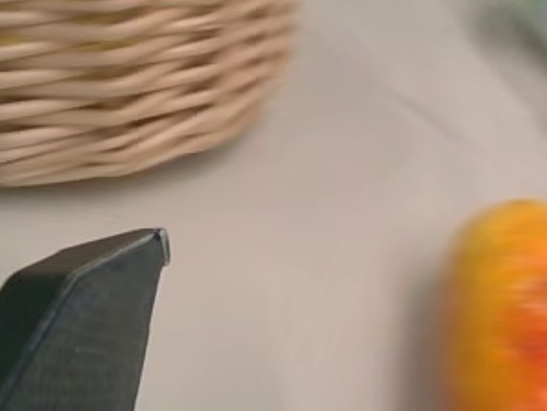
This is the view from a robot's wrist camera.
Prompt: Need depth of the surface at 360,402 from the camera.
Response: 21.4 centimeters

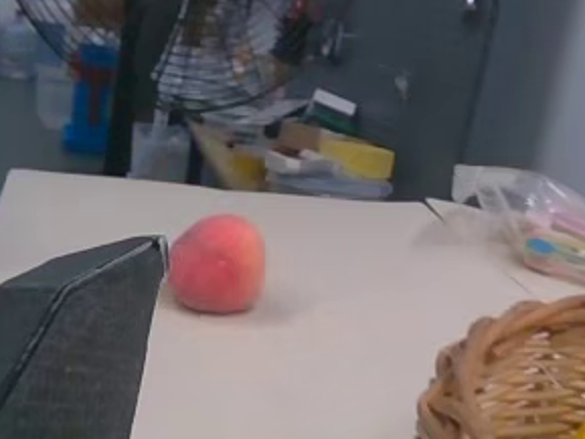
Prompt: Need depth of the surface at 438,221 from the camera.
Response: 81.4 centimeters

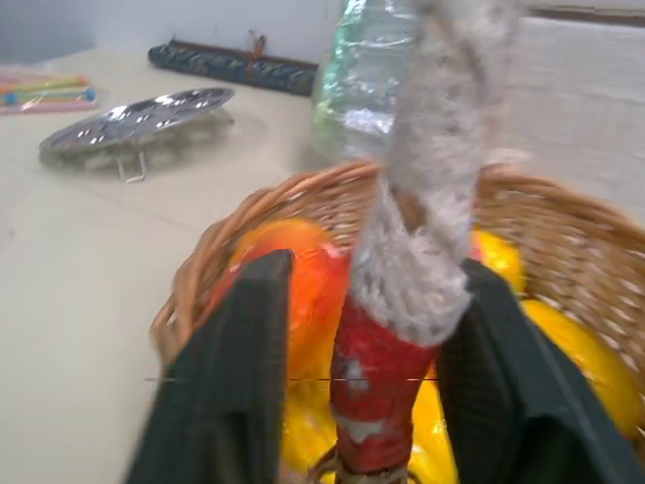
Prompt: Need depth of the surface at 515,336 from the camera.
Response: 6.6 centimeters

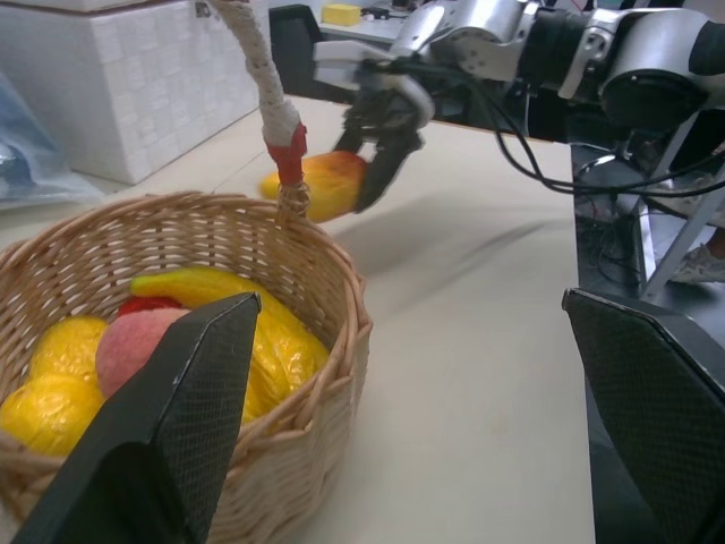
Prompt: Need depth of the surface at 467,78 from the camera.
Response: 35.5 centimeters

